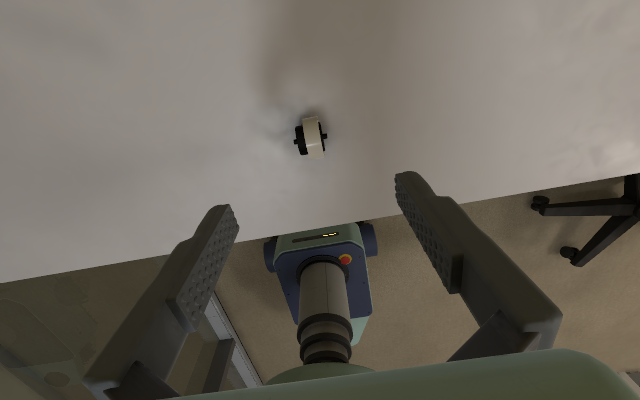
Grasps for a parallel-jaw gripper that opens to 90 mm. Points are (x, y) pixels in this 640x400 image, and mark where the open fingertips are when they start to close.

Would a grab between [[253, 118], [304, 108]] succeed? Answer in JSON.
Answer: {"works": false, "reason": "finger_hits_object"}

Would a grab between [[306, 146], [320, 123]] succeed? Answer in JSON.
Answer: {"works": false, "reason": "too_narrow"}

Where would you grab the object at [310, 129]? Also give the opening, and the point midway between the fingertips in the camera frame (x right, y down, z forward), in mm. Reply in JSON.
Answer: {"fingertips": [[286, 138], [335, 130]], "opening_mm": 43, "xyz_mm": [-8, -56, 234]}

